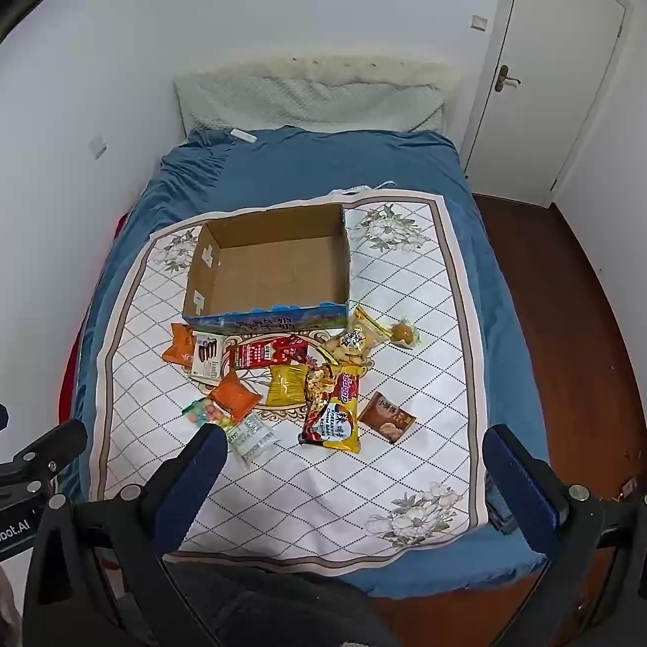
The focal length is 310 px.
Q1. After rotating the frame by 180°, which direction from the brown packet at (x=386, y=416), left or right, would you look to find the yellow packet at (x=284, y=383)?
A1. Right.

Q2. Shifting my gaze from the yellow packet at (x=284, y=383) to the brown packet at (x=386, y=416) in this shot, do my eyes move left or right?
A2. Right.

